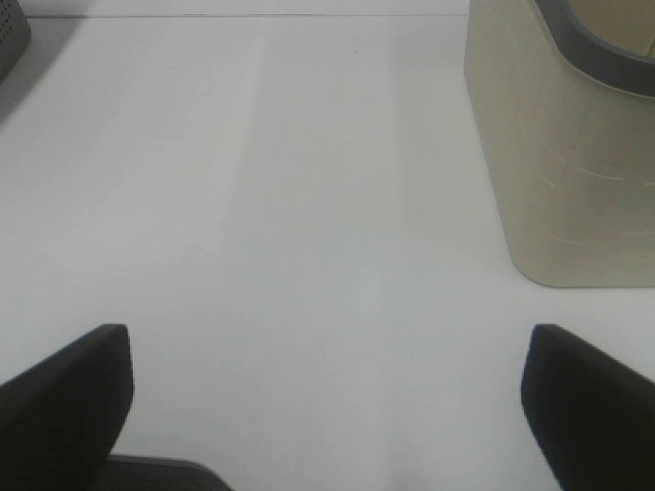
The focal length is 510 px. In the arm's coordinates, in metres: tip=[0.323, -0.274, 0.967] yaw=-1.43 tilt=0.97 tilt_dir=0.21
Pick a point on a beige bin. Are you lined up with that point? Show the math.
Beige bin: at (560, 71)
Spot straight below the gripper: below the image
Error right in the image: about 0.125 m
Error up in the image: about 0.188 m
Image right, in the arm's axes = (cos(yaw), sin(yaw)) = (cos(-1.43), sin(-1.43)) = (0.140, -0.990)
Image up, in the arm's axes = (-sin(yaw), cos(yaw)) = (0.990, 0.140)
Move = error right * image right + error up * image up = 0.125 * (0.140, -0.990) + 0.188 * (0.990, 0.140) = (0.204, -0.097) m
Target = tip + move = (0.323, -0.274) + (0.204, -0.097) = (0.527, -0.371) m
Length of the move = sqrt(0.204^2 + (-0.097)^2) = 0.226 m
Lined up (within 0.02 m)? 0.226 >= 0.02, so no
